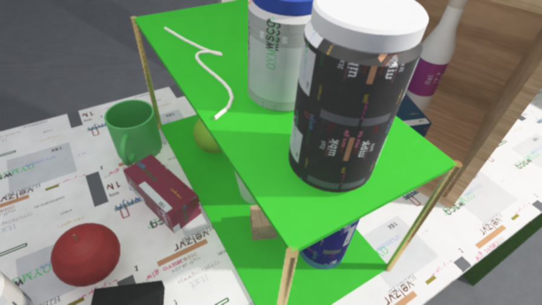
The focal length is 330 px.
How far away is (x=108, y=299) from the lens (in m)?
0.41

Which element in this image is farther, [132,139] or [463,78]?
[463,78]

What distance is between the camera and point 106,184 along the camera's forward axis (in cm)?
55.9

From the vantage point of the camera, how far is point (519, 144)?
68.8 centimetres

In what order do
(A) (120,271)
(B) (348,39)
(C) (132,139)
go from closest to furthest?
(B) (348,39), (A) (120,271), (C) (132,139)

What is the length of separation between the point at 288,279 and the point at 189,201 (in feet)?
0.84

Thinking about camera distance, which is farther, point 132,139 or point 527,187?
point 527,187

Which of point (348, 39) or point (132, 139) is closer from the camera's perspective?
point (348, 39)

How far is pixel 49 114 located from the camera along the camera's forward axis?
1824 millimetres

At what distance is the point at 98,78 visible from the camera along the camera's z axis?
2.08 meters

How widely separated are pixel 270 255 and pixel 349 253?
0.12 meters

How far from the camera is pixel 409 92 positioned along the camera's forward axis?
70.5 cm

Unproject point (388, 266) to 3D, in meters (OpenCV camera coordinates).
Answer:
(0.165, 0.161, 0.470)

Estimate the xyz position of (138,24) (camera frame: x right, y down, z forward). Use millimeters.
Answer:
(-195, -189, 492)

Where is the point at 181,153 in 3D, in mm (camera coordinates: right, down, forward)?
(-164, 2, 611)

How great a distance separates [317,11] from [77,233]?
0.39 metres

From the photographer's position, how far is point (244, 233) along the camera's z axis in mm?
501

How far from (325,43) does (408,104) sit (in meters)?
0.46

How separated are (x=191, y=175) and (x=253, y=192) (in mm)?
315

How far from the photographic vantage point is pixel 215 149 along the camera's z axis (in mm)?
581

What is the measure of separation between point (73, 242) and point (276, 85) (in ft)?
1.02

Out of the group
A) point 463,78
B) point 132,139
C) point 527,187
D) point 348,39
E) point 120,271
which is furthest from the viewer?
point 463,78

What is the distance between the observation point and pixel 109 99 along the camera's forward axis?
194.5 cm
